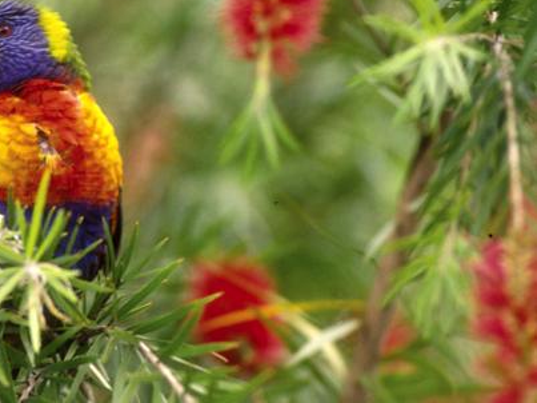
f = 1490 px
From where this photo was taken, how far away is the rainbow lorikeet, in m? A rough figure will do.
0.81 metres
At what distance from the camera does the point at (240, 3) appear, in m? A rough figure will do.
0.68 metres
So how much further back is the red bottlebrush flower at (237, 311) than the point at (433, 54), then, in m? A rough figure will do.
0.27 metres
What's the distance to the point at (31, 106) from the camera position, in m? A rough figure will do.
0.84 metres
